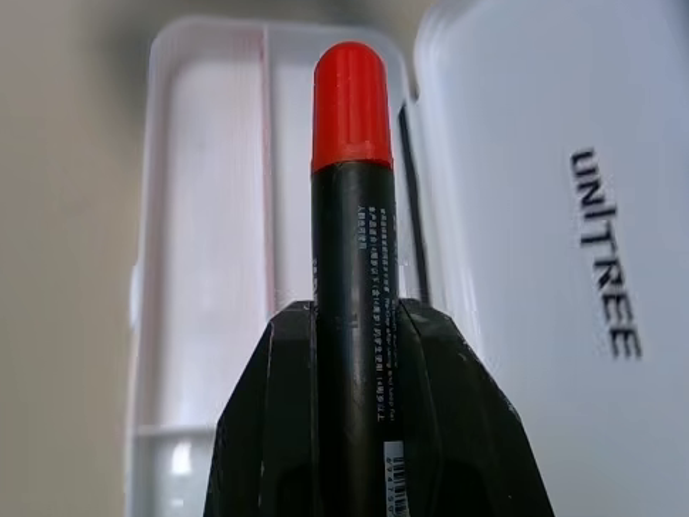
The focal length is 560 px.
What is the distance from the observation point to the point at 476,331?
0.16 meters

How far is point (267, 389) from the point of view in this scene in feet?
0.30

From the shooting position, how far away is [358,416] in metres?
0.10

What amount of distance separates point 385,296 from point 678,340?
0.214 ft

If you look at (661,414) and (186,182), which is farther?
(186,182)

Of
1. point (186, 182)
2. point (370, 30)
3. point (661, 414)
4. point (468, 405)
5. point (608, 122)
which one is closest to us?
point (468, 405)

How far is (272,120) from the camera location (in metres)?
0.19

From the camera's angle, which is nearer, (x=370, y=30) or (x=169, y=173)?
(x=169, y=173)

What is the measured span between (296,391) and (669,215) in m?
0.10

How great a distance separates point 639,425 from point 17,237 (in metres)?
0.17

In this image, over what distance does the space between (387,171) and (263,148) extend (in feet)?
0.26

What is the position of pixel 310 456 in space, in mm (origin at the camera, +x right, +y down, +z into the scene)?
(-5, 28, 79)

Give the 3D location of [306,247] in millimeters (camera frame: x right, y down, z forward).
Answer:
(-12, -3, 177)

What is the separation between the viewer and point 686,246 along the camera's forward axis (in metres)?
0.13

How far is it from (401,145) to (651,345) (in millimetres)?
100

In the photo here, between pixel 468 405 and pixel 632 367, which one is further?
pixel 632 367

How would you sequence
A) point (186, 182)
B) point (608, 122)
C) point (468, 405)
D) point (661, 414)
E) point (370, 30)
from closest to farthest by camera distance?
1. point (468, 405)
2. point (661, 414)
3. point (608, 122)
4. point (186, 182)
5. point (370, 30)

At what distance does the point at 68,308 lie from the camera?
16.1cm

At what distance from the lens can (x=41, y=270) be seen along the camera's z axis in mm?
163

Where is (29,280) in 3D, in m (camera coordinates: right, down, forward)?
(-0.094, 0.006, 0.161)

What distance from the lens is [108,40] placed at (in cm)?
19.7

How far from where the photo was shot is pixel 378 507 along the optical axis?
9.7 cm

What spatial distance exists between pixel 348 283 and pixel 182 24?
0.467ft
